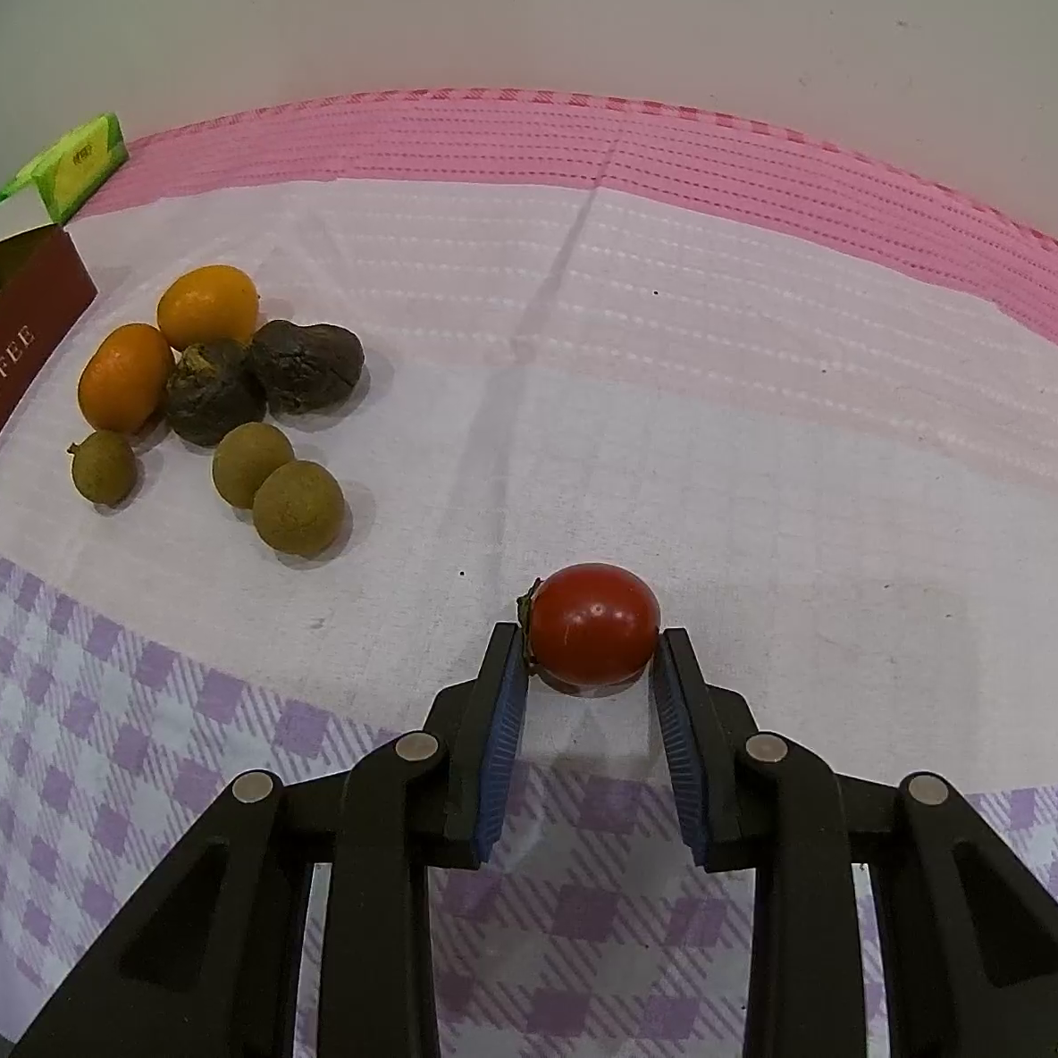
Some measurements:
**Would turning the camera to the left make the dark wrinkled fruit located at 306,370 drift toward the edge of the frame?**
no

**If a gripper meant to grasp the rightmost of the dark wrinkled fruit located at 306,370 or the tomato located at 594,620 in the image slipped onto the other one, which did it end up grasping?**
the dark wrinkled fruit

